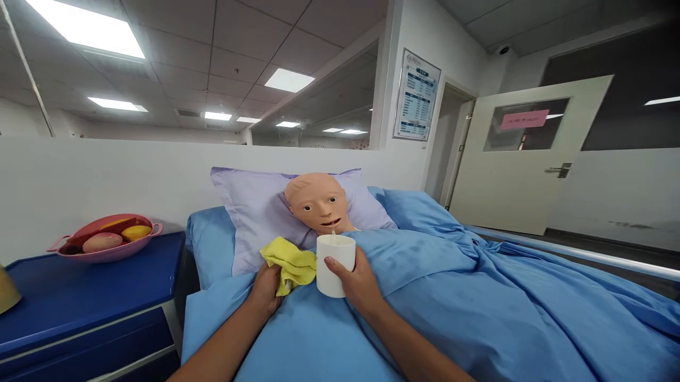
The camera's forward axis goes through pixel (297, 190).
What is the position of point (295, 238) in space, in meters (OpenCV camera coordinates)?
(-0.005, 0.168, 0.438)

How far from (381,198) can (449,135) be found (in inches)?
94.09

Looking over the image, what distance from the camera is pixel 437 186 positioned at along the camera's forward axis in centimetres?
258.8

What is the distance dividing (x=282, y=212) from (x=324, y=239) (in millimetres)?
188

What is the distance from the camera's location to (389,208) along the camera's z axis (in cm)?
70.3

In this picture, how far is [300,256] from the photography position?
1.144 ft

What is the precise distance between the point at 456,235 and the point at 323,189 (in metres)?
0.49

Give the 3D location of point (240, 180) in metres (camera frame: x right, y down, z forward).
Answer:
(-0.172, -0.040, 0.500)

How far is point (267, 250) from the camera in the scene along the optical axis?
370mm

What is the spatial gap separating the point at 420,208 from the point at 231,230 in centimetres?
68.2

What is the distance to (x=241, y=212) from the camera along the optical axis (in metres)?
0.46

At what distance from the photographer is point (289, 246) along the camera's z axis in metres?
0.37

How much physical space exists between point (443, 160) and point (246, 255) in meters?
3.26

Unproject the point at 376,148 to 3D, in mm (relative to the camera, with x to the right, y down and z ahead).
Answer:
(658, -463, 1373)

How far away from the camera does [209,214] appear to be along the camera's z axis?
0.52 meters

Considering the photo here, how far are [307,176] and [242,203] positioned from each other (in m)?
0.21

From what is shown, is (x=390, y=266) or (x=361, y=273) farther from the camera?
(x=390, y=266)

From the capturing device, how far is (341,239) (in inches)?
12.04

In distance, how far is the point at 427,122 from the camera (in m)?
1.52
